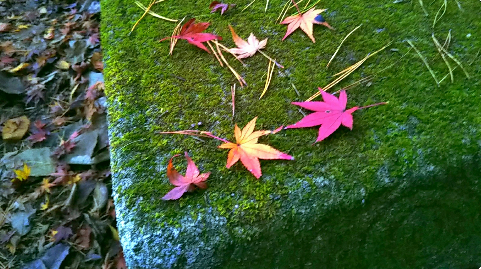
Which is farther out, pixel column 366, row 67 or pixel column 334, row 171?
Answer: Pixel column 366, row 67
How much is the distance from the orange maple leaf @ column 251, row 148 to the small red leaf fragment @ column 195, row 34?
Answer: 13.1 cm
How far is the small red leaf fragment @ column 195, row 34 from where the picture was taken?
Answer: 37.2 cm
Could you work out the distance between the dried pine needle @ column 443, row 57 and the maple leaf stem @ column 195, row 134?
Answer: 20.8 cm
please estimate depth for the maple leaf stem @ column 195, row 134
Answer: 31.7 cm
